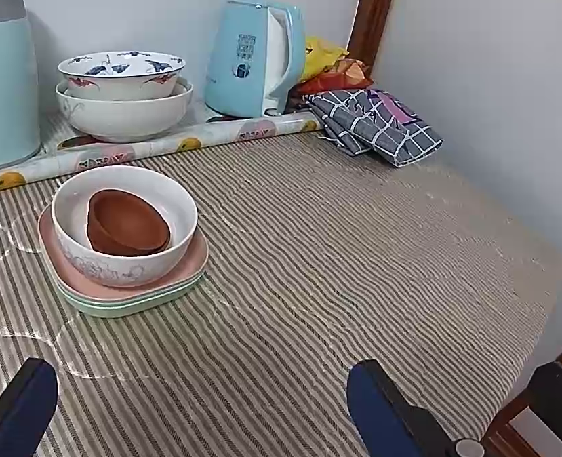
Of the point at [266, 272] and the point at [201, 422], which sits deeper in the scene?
The point at [266, 272].

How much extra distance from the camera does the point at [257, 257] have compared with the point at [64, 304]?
0.120 meters.

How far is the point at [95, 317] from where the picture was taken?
0.317 meters.

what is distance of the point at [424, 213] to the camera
0.621 meters.

